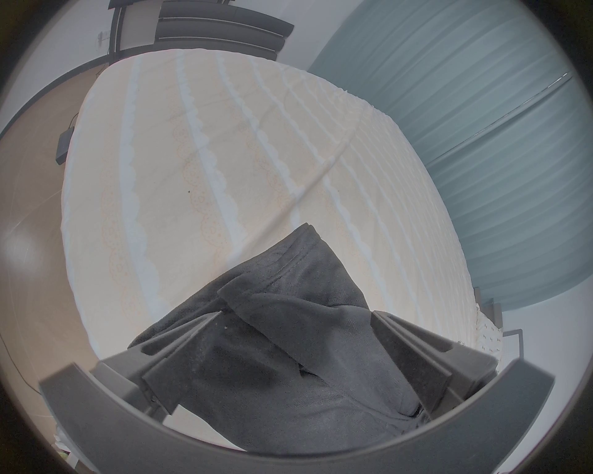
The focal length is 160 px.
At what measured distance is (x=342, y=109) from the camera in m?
0.363

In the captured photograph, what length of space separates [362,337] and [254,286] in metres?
0.115

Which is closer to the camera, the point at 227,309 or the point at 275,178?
the point at 227,309

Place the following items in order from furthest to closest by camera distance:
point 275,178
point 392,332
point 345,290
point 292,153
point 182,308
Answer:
1. point 292,153
2. point 275,178
3. point 345,290
4. point 182,308
5. point 392,332

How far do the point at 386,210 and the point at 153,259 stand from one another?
0.334m

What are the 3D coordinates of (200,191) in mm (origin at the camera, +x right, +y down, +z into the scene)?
(-83, -40, 125)

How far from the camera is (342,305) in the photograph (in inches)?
5.50

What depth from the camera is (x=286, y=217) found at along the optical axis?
159 millimetres

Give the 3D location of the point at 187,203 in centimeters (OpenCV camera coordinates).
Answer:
(-9.0, -2.8, 11.6)

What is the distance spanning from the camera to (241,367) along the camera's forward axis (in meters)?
0.084

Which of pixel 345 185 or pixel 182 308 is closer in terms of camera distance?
pixel 182 308

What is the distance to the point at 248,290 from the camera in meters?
0.106

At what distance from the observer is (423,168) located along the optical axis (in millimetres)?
777

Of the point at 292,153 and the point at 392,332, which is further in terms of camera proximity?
the point at 292,153

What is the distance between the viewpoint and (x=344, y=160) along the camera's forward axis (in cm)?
26.0

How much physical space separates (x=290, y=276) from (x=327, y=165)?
17.9cm

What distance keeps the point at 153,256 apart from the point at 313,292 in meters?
0.128

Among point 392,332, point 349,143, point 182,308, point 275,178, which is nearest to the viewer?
point 392,332

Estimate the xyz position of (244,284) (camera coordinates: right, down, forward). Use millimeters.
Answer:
(-36, 33, 106)

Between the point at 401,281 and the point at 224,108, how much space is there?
374mm

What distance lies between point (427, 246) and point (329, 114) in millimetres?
412

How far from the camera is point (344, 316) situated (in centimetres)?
13.0

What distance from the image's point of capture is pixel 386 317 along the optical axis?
3.05 inches
